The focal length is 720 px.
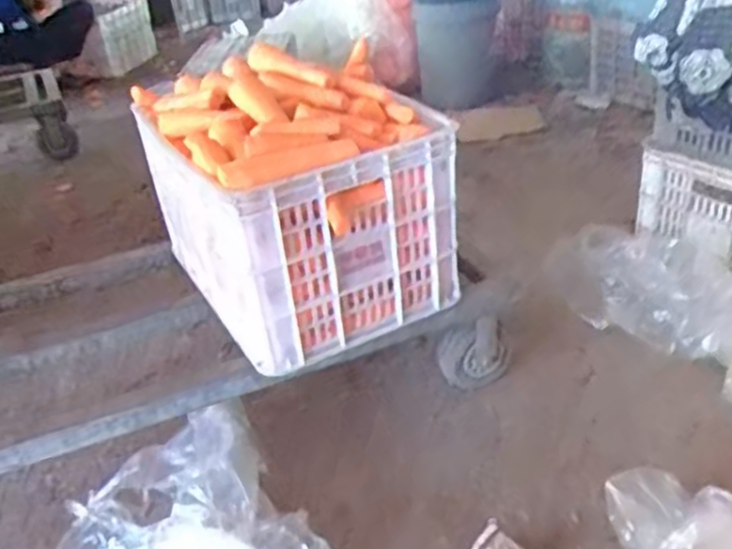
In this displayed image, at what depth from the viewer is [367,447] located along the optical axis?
116.9 centimetres

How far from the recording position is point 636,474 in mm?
1001

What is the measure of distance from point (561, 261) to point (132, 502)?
0.87 meters

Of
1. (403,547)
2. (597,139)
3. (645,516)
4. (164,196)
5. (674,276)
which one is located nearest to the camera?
(645,516)

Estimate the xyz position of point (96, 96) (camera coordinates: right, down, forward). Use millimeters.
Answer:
(-1024, -676, 2720)

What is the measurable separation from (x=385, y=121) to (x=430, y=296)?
265 mm

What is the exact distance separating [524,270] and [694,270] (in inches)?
11.91

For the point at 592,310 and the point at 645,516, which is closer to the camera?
the point at 645,516

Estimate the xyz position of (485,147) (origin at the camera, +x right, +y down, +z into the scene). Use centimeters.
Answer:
(35.0, -37.3, 209.7)

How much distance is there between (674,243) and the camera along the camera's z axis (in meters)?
1.30

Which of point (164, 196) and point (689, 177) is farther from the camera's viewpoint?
point (689, 177)

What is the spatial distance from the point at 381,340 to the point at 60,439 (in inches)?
17.87

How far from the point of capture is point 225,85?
105.5cm

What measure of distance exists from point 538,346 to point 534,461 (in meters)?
0.26

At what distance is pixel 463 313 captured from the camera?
1109 mm

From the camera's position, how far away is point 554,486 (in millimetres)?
1032

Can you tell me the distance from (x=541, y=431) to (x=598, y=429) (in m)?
0.09

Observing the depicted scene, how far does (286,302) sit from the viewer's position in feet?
3.11

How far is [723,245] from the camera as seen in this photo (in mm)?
1283

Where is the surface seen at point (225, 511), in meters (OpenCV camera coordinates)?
(-0.200, 0.337, 1.016)

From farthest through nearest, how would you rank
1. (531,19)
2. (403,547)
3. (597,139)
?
(531,19) > (597,139) > (403,547)

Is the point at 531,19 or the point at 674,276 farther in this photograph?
the point at 531,19

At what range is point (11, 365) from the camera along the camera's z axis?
1.11 metres
